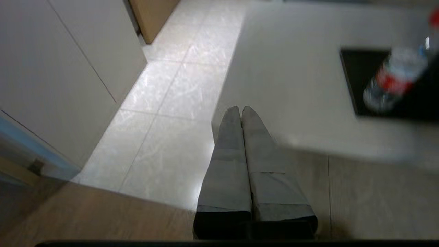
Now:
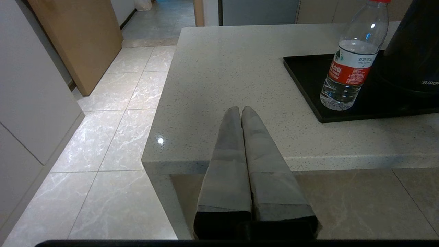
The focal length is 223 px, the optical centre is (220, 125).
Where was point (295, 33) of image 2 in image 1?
[362, 18]
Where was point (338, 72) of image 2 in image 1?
[384, 79]
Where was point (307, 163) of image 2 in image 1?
[335, 146]
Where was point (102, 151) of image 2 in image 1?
[160, 97]
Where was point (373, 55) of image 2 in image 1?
[418, 70]
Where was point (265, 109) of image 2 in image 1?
[312, 96]
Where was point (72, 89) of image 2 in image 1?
[138, 35]
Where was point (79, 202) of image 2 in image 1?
[141, 136]
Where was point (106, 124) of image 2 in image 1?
[165, 73]
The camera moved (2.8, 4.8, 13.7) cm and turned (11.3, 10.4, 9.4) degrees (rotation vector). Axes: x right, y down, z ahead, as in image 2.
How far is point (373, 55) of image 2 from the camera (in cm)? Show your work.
In image 1: (418, 70)
Lens distortion: small
With the camera's turn undone = (418, 70) rotated by (-11.3, -10.4, -9.4) degrees = (344, 95)
Parallax in y = 95 - 55 = 40 px
Pixels from centre = 95 - 125 = -30 px
Depth = (focal length · move down - pixels from centre · move ahead) / parallax = (223 · 4.8 - (-30) · 13.7) / 40 = (1070.4 - (-411)) / 40 = 1481.4 / 40 = 37.0 cm
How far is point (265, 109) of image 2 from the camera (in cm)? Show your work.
In image 1: (312, 96)
Lens distortion: small
With the camera's turn undone = (312, 96) rotated by (-11.3, -10.4, -9.4) degrees = (265, 130)
Parallax in y = 130 - 109 = 21 px
Pixels from centre = 130 - 125 = 5 px
Depth = (focal length · move down - pixels from centre · move ahead) / parallax = (223 · 4.8 - 5 · 13.7) / 21 = (1070.4 - 68.5) / 21 = 1001.9 / 21 = 47.7 cm
